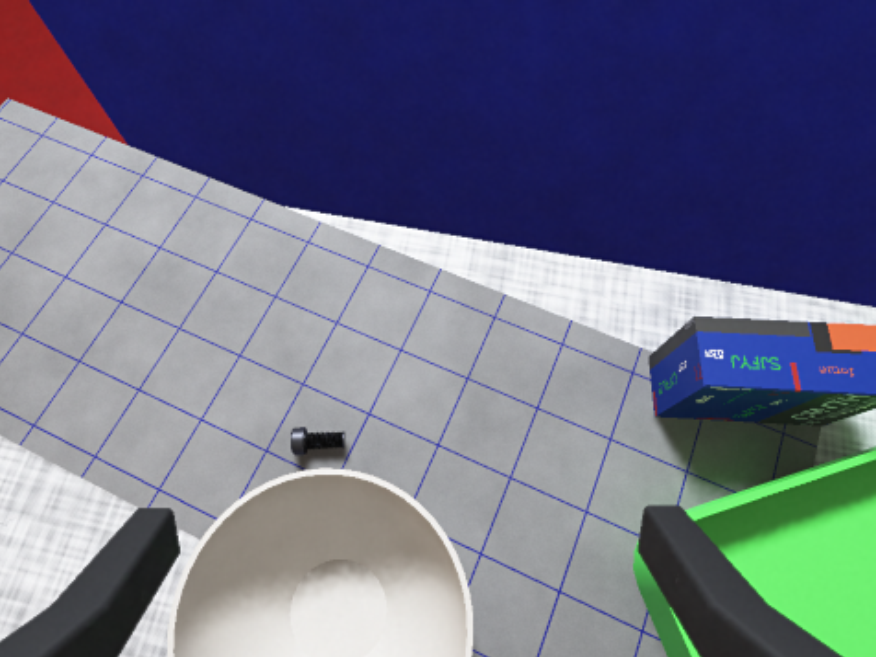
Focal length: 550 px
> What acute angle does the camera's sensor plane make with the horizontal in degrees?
Approximately 24°.
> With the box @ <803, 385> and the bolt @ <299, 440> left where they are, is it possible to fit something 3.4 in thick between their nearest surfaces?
Yes.
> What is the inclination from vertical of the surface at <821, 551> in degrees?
Approximately 90°.
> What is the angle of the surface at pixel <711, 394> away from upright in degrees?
Approximately 1°.
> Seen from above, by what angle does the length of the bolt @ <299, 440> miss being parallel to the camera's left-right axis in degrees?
Approximately 3°.
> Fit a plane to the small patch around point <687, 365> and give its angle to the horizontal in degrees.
Approximately 90°.
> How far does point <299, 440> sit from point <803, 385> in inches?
Approximately 10.0 in.
